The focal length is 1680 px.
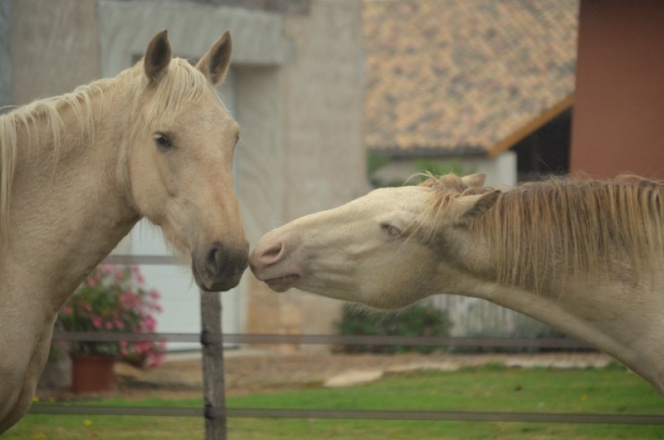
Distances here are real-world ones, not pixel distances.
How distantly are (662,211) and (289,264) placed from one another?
1434mm

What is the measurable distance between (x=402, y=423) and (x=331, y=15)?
9455mm

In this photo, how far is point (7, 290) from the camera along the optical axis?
20.9 ft

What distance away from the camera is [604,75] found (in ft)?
38.8

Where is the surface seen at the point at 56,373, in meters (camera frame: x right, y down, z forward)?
(-2.41, 1.34, 14.66)

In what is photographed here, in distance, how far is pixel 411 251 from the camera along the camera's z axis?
257 inches

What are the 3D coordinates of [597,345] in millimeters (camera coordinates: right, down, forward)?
(1020, 484, 6453)

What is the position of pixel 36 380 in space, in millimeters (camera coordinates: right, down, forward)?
(-1194, 650, 6789)

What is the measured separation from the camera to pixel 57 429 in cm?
1167

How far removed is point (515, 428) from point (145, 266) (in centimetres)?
714

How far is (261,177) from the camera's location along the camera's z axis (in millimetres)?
19484

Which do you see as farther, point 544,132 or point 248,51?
point 544,132

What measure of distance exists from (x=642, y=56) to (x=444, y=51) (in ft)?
90.4

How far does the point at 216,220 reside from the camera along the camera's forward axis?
20.3 feet

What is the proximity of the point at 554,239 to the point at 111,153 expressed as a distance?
69.8 inches

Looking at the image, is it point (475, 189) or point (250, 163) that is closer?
point (475, 189)

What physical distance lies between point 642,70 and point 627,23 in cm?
41

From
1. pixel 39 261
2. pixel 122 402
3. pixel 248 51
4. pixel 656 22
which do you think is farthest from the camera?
pixel 248 51

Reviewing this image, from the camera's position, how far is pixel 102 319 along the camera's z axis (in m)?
14.4

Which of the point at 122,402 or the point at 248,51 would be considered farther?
the point at 248,51

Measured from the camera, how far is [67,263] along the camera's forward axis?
260 inches

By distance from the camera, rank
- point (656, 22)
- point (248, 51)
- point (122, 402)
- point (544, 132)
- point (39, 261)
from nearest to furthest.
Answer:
point (39, 261)
point (656, 22)
point (122, 402)
point (248, 51)
point (544, 132)

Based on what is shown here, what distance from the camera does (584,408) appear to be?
1237 centimetres
